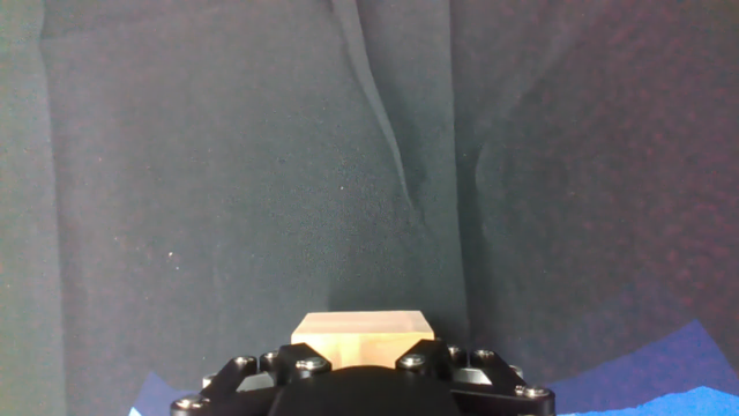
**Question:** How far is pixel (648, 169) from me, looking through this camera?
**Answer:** Close to 30.0 cm.

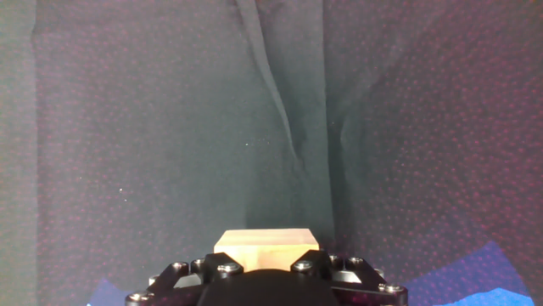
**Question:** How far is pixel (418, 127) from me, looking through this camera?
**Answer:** Close to 32.2 cm.

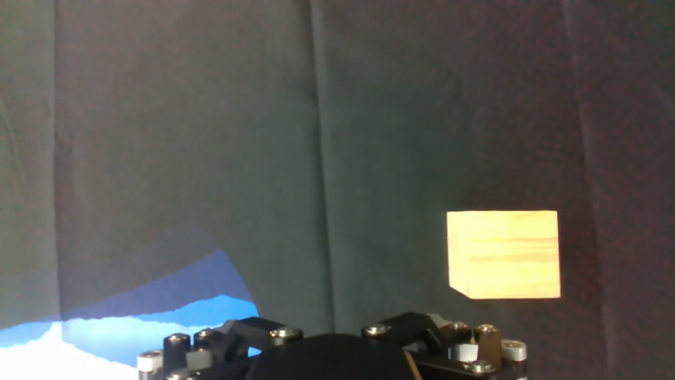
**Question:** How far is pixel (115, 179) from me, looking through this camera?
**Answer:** Close to 38.0 cm.

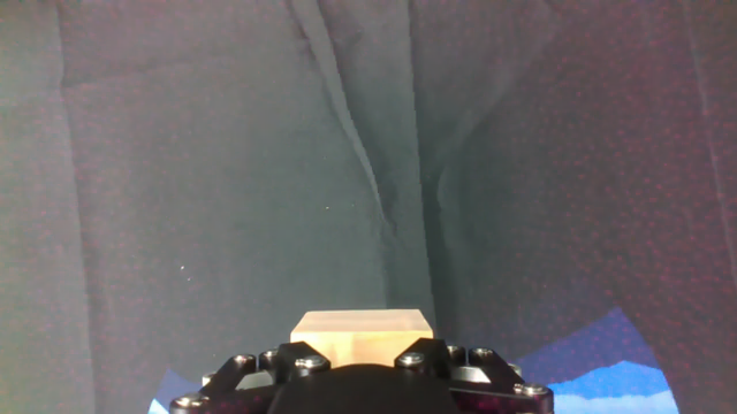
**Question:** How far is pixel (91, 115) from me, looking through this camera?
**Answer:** Close to 36.1 cm.

